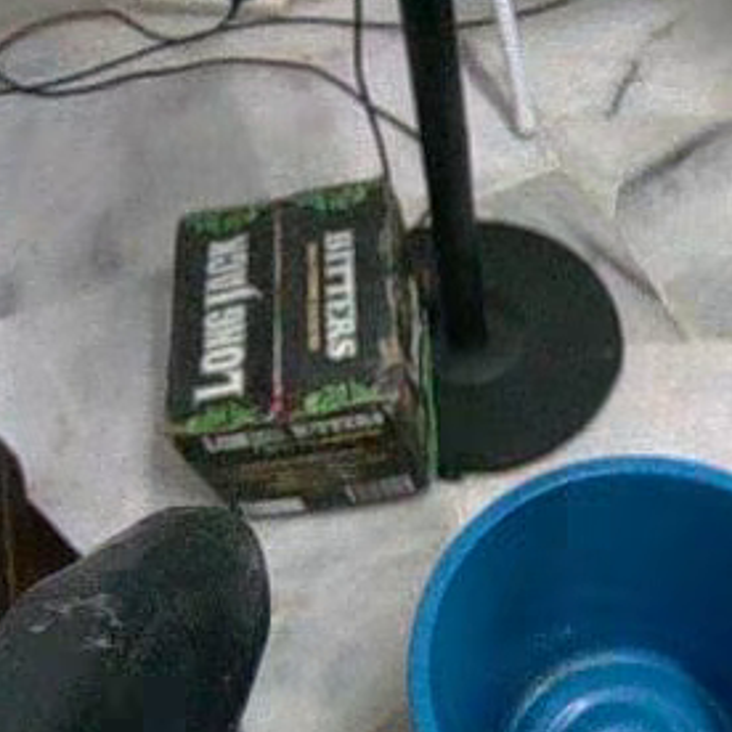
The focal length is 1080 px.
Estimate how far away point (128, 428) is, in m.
0.96
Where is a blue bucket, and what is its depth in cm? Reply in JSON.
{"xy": [645, 659], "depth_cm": 84.2}
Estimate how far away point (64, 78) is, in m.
1.18
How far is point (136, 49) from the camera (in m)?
1.20
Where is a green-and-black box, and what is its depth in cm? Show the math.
Pixel: (298, 393)
Edge pixels: (272, 203), (315, 507)
Size in the image = √((315 - 272)² + (507 - 203)²) = 307 px
Actual size ≈ 25.4 cm
Depth = focal length · actual size / size in the image = 1080 · 25.4 / 307 = 89.4 cm
